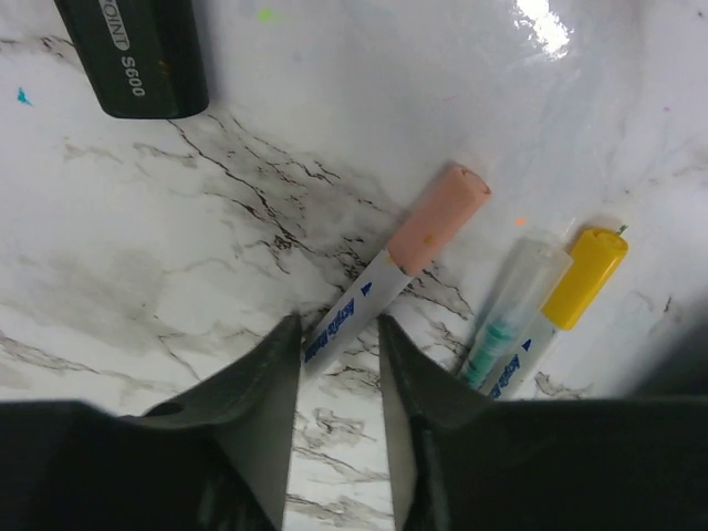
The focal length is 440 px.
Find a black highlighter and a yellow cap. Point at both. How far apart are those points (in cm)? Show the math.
Black highlighter: pixel (136, 44), depth ≈ 8.3 cm
Yellow cap: pixel (601, 249), depth ≈ 11.8 cm
Gap in the image plane ≈ 11.6 cm
Depth gap = 11.8 − 8.3 = 3.5 cm
Straight-line distance = √(gap in the image plane² + depth gap²) = √(11.6² + 3.5²) = 12.1 cm
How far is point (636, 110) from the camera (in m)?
0.101
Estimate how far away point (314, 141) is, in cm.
10.8
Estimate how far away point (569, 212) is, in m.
0.119
